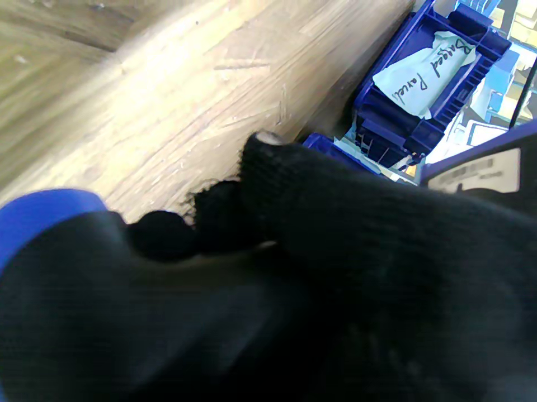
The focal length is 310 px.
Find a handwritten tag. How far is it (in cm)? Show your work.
Position in the image: (426, 73)
Edges: (396, 104), (452, 33)
Apparent span = √((452 - 396)² + (104 - 33)²) = 90 px
True span ≈ 12.9 cm
Depth = focal length · true span / apparent span = 310 · 12.9 / 90 = 44.4 cm
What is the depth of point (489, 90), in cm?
79.4
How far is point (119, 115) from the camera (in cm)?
12.1
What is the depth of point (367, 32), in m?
0.337
